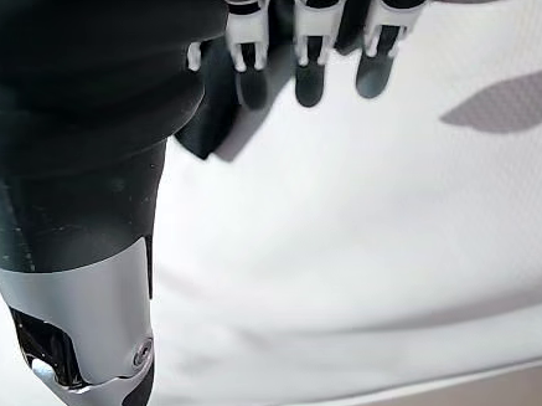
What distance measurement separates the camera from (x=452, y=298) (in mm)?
282

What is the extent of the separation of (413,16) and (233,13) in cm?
6.1

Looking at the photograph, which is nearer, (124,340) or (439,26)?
(124,340)

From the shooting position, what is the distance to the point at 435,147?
0.238 metres

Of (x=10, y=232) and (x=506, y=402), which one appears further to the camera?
(x=506, y=402)

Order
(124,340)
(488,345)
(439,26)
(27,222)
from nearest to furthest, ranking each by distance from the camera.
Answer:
(27,222) < (124,340) < (439,26) < (488,345)

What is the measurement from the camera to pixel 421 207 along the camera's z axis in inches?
9.87

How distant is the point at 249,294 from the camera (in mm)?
327

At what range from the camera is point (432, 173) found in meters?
0.242

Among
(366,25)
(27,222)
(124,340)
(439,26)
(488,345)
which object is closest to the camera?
(27,222)

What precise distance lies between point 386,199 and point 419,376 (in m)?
0.198

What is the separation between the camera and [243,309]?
1.107ft

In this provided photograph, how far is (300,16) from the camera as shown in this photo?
140 mm

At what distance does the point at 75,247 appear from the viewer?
65mm

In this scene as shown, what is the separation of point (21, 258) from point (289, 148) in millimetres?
237

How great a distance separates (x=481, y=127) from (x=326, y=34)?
0.417 ft

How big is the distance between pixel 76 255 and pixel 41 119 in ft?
0.083

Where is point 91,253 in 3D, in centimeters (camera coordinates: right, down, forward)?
(-3.1, 0.9, 6.7)

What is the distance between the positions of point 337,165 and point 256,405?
348mm

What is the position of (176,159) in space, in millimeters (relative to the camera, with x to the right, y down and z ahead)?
(-86, -40, 353)

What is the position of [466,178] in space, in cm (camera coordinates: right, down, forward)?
(11.4, -1.5, 23.6)

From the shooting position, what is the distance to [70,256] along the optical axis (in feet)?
0.214

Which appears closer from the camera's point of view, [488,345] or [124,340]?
[124,340]
